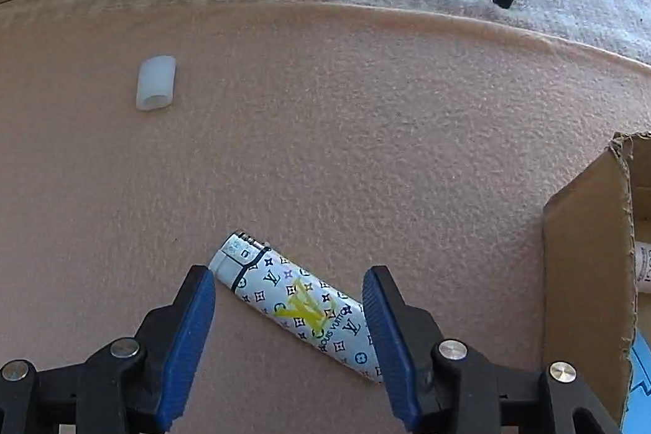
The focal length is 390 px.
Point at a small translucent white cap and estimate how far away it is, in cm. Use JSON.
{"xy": [155, 84], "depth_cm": 19.5}
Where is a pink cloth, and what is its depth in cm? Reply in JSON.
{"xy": [285, 131], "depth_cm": 18.0}
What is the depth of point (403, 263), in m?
0.15
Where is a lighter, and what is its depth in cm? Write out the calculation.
Pixel: (298, 309)
Opposite edges: (289, 332), (321, 280)
Size in pixels = √((321 - 289)² + (332 - 280)²) = 61 px
Actual size ≈ 2.3 cm
Distance = focal length × actual size / size in pixels = 390 × 2.3 / 61 = 14.7 cm
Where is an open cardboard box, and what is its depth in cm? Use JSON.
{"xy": [586, 242], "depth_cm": 9.7}
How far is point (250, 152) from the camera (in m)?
0.18
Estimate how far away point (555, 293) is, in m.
0.12
